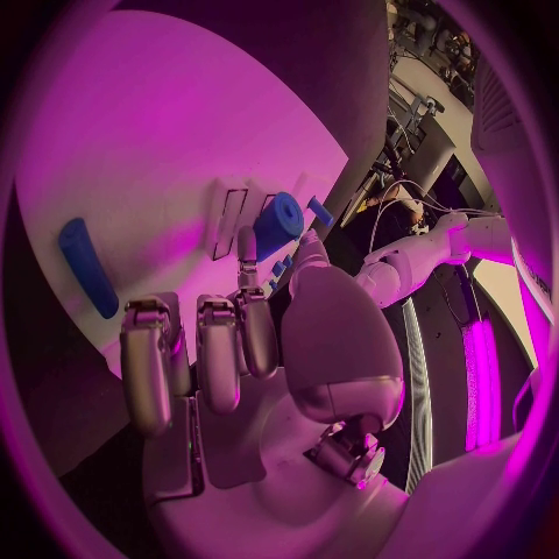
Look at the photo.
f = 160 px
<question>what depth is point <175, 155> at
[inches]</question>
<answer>Depth: 2.4 in.</answer>
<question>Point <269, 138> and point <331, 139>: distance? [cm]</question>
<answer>I'd say 11.9 cm.</answer>
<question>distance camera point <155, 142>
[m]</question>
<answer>Looks like 0.050 m.</answer>
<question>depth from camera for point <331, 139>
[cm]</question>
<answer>16.8 cm.</answer>
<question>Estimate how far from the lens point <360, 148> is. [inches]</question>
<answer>Approximately 11.0 in.</answer>
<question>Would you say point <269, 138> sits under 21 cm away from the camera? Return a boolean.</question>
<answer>true</answer>
